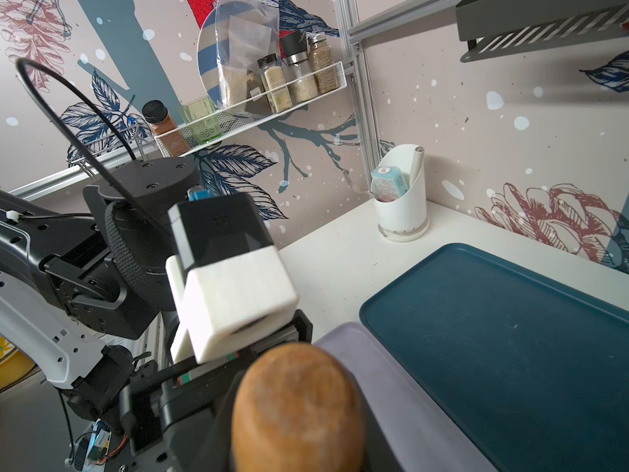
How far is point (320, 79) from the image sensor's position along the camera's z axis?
0.623 metres

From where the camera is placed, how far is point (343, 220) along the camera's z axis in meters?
0.785

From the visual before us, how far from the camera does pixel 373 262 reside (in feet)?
2.014

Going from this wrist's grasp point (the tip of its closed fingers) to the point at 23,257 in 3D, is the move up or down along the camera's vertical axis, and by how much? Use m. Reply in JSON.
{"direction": "up", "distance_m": 0.034}

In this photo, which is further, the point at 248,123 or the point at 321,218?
the point at 321,218

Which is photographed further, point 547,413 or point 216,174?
point 216,174

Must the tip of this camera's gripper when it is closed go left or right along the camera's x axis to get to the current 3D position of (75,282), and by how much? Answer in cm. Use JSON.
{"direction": "left", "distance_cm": 17.8}

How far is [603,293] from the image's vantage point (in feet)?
1.387

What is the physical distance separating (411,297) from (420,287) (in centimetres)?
2.9

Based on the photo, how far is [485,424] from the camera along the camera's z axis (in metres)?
0.331

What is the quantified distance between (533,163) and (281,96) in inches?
19.67

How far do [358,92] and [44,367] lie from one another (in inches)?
32.79

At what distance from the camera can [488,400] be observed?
349 mm

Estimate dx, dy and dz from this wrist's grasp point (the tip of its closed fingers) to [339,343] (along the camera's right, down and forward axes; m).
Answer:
(0.049, 0.123, 0.367)

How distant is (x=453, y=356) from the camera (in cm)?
40.1

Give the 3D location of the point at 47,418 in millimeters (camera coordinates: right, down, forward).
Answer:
(-538, 343, 500)

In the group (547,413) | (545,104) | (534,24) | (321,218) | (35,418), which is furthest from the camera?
(321,218)

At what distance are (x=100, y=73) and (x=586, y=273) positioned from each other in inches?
37.67

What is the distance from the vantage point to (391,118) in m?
0.740

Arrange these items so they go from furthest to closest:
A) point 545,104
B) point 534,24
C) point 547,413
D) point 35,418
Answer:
1. point 35,418
2. point 545,104
3. point 547,413
4. point 534,24

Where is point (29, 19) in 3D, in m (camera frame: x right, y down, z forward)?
(-0.528, -0.374, 0.449)

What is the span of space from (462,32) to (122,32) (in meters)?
0.620

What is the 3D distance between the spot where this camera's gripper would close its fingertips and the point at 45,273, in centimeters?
23.0

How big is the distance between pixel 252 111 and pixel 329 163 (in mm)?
303

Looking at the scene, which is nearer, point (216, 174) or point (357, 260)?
point (357, 260)

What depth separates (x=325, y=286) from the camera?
23.41 inches

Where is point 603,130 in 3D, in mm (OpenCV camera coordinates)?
(412, -142, 408)
